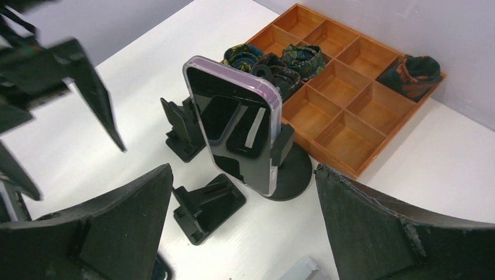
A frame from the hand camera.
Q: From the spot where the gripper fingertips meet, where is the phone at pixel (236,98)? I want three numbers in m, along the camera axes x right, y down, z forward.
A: [-0.005, -0.044, 0.016]
